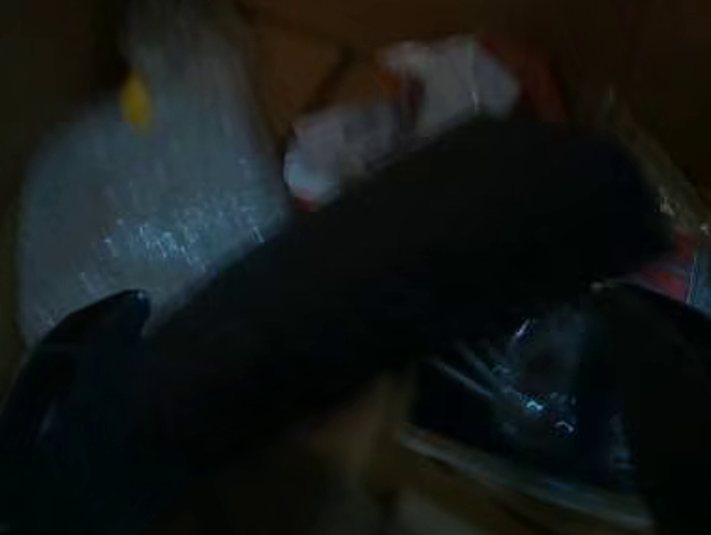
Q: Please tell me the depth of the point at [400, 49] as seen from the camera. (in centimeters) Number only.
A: 39.6
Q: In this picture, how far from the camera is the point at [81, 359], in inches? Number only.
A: 3.3
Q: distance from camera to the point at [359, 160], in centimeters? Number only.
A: 35.4
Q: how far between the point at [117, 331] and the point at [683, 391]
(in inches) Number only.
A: 2.6
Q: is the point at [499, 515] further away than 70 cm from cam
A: no
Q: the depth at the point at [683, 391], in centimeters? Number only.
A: 8.5
